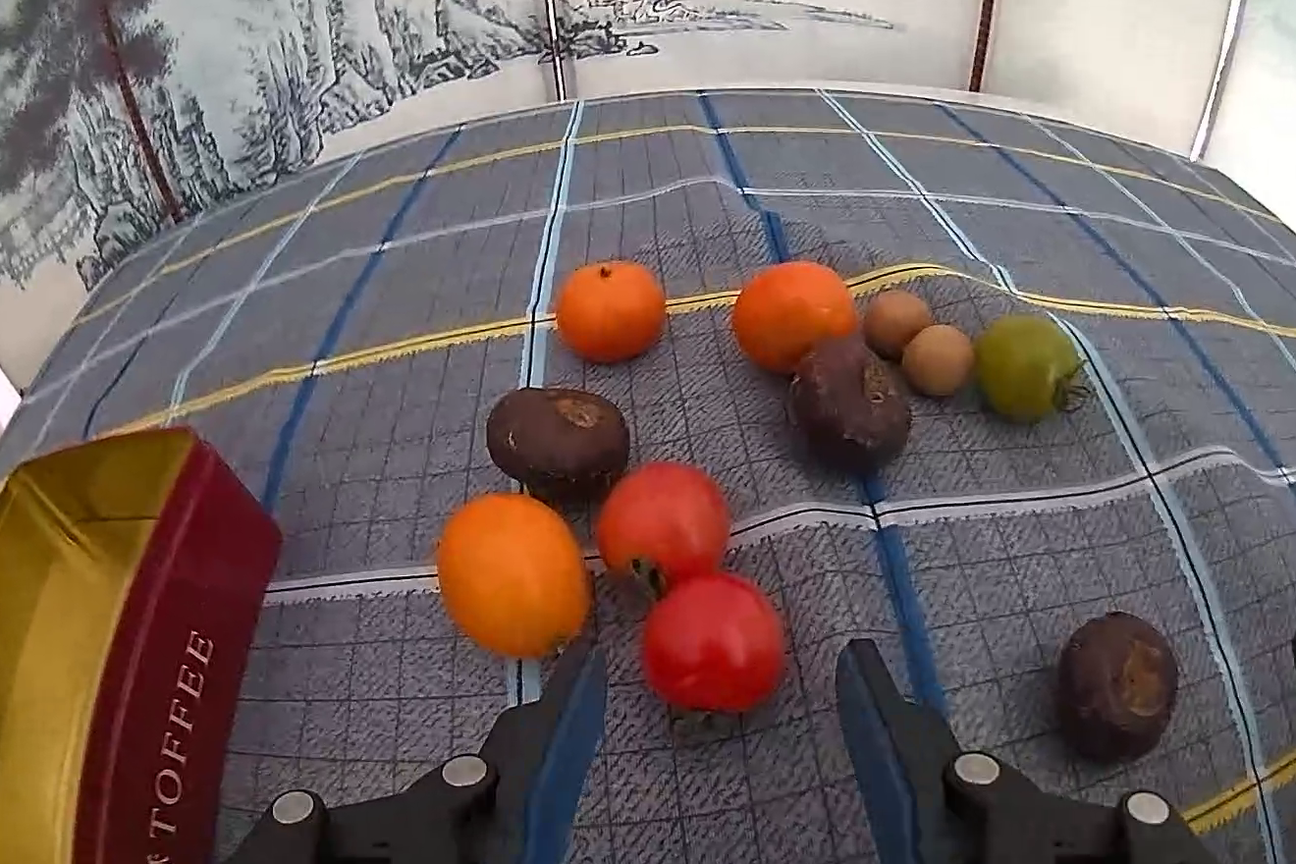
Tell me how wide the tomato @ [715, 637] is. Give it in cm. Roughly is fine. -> 3 cm.
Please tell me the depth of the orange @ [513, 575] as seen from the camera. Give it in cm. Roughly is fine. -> 12 cm.
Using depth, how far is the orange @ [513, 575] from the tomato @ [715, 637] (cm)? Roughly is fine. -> 5 cm.
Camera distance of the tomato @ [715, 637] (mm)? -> 121 mm.
